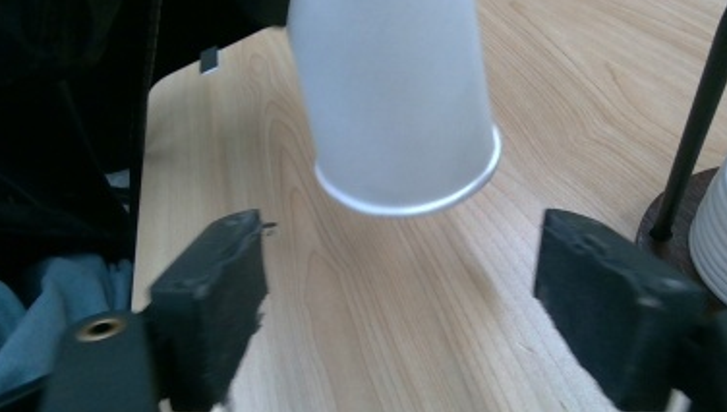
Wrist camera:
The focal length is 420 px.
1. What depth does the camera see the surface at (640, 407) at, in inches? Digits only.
2.8
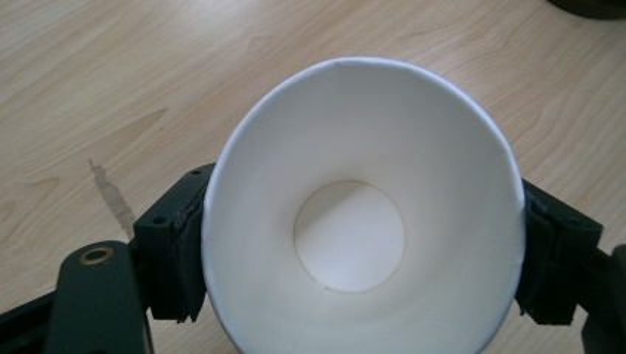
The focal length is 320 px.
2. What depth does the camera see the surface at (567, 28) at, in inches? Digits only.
8.7
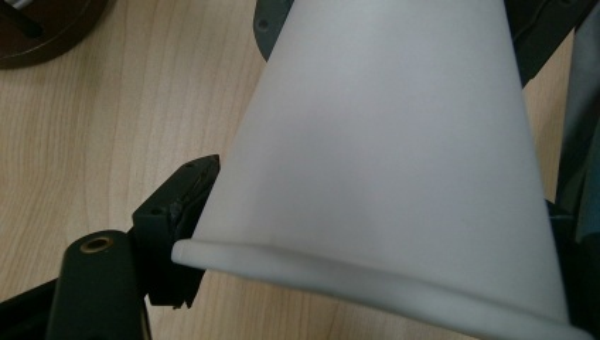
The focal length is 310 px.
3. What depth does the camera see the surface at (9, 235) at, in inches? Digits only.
5.7
